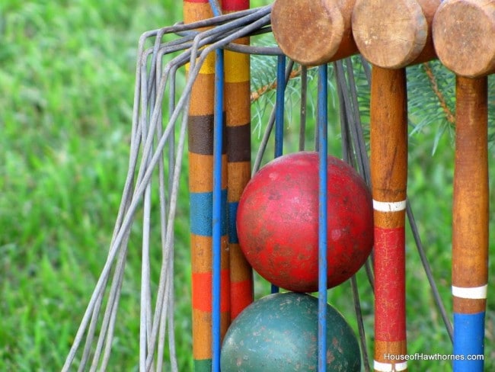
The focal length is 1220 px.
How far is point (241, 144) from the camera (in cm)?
83.8
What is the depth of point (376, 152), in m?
0.753
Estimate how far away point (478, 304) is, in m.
0.751
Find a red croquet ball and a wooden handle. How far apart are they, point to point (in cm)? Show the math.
Red croquet ball: at (298, 222), depth ≈ 78.1 cm
Wooden handle: at (388, 215), depth ≈ 76.3 cm
Gap in the image plane ≈ 5.6 cm
Depth gap = 78.1 - 76.3 = 1.8 cm
Distance = √(gap in the image plane² + depth gap²) = √(5.6² + 1.8²) = 5.9 cm
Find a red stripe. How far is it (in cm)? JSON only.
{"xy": [390, 283], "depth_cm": 76.8}
